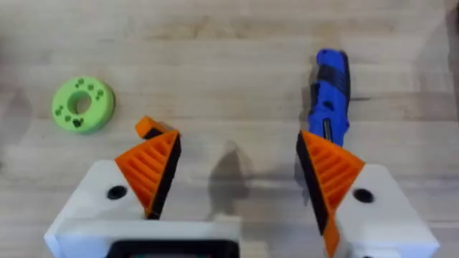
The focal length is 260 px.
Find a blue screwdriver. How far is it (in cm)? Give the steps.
Pixel: (331, 97)
Edges: (310, 96), (349, 98)
Span in pixels = sqrt((349 - 310)**2 + (98 - 96)**2) = 39 px
Actual span ~ 5.2 cm
Distance = focal length * actual span / span in pixels = 260 * 5.2 / 39 = 34.7 cm
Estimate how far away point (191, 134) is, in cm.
39.4
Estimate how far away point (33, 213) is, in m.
0.383
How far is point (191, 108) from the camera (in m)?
0.403
